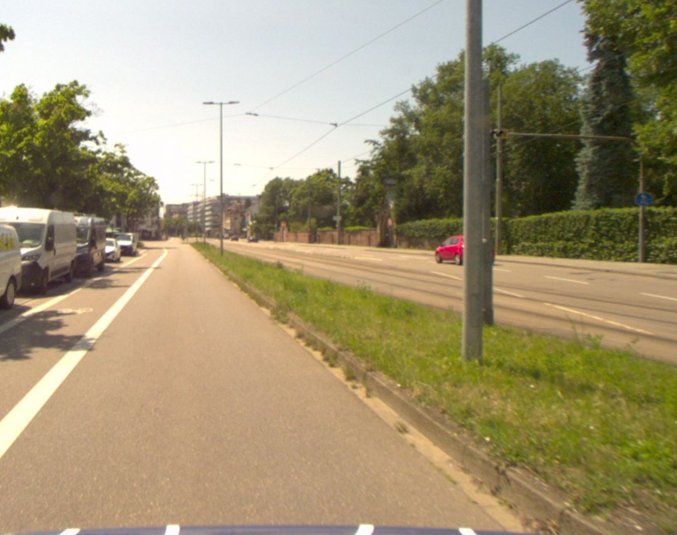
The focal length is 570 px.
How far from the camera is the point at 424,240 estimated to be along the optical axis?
51560 millimetres

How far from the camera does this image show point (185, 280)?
65.4 feet

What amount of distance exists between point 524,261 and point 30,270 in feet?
84.1

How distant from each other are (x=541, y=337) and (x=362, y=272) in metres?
15.6

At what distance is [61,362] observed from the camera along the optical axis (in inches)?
278

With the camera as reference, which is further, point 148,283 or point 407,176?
point 407,176

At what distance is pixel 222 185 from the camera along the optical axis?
36165 mm

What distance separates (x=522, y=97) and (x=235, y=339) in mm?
44905

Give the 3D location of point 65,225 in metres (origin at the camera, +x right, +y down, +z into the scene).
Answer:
(-8.73, -1.30, 16.82)

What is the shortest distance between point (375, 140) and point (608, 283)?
133 ft

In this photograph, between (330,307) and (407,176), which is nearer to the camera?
(330,307)

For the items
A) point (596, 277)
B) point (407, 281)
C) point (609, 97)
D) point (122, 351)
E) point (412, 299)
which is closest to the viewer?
point (122, 351)

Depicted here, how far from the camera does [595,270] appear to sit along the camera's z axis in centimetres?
2676

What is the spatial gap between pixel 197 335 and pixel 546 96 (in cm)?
4377

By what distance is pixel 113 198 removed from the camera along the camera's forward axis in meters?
45.6

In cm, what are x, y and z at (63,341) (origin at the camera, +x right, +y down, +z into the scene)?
(-440, 123, 847)

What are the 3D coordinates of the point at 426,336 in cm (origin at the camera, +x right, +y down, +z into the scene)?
(106, 93, 859)

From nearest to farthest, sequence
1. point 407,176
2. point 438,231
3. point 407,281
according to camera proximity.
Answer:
point 407,281 < point 438,231 < point 407,176

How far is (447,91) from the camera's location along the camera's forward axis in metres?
66.5

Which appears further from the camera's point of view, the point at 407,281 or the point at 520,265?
the point at 520,265

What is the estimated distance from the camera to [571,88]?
48.2m

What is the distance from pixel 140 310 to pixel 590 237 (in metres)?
26.4

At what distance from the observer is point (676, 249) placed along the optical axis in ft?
92.3
